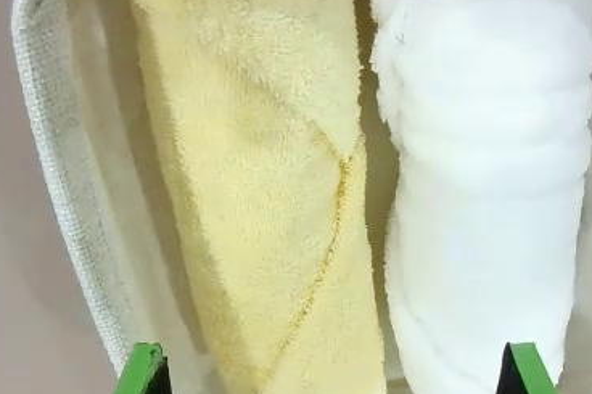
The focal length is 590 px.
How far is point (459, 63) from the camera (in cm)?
17.6
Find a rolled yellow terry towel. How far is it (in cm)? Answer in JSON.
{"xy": [253, 145], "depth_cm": 18.5}
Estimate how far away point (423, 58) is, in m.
0.18
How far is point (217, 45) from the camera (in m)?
0.17
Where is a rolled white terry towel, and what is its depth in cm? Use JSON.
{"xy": [491, 179], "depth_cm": 19.5}
